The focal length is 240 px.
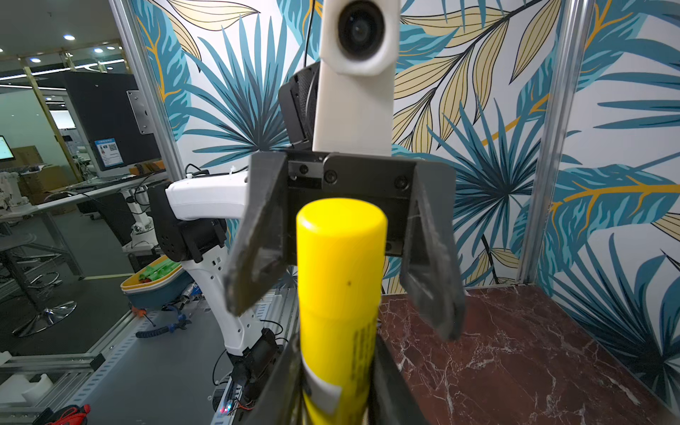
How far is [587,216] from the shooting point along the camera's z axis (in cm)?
56.0

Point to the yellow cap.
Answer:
(341,239)

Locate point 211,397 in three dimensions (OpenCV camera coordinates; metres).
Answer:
(-0.271, 0.389, 0.527)

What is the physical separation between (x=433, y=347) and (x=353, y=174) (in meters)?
0.60

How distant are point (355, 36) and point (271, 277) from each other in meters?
0.11

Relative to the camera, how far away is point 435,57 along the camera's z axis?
56.4 centimetres

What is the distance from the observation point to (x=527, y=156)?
0.65 metres

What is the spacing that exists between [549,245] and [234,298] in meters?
0.88

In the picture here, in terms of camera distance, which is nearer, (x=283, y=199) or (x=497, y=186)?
(x=283, y=199)

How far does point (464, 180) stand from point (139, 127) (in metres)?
0.96

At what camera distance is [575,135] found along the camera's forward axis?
0.57 metres

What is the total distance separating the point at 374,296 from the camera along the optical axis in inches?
2.34

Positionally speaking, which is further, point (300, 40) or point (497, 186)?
point (497, 186)

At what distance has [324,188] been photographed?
13.6cm

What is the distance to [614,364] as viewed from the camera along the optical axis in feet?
1.62

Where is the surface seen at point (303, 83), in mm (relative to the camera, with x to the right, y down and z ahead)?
(-25, -96, 196)

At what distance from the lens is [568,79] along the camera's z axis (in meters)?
0.56
